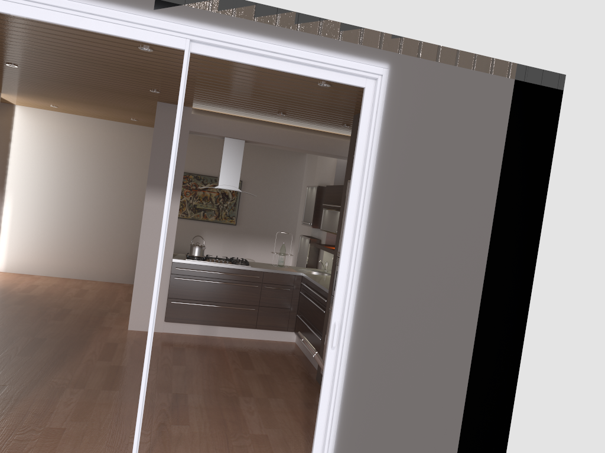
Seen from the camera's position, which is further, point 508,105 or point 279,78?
point 279,78

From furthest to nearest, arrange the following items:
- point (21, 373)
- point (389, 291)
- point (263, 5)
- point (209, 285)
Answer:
point (209, 285) > point (21, 373) > point (389, 291) > point (263, 5)

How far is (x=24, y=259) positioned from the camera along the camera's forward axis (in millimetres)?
8551

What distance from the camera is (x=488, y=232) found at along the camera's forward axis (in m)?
3.31

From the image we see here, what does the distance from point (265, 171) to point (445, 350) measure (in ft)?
21.4

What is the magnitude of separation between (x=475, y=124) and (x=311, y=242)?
433 cm

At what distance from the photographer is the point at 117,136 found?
8754 millimetres

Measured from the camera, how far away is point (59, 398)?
4042 mm

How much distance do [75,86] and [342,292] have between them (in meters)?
4.30

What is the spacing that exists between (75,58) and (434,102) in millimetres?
3078

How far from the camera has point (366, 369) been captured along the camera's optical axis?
3180mm

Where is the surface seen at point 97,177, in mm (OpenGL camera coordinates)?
(-3419, 821, -8724)

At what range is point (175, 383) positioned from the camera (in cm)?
468

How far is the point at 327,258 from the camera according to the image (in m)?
7.21

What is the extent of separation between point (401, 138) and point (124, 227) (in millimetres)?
6815

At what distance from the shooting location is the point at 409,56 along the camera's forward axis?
122 inches

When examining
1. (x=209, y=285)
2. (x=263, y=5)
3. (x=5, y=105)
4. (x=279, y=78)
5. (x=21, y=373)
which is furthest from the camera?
(x=5, y=105)

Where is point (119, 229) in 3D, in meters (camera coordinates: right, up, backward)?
(-3.10, -0.04, -8.86)

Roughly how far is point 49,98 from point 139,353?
3.89 metres

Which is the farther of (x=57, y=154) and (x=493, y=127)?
(x=57, y=154)

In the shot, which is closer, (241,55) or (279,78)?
(241,55)

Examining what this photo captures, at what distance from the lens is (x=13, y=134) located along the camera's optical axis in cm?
839

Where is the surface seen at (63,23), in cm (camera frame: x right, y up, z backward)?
(-122, 104, -268)
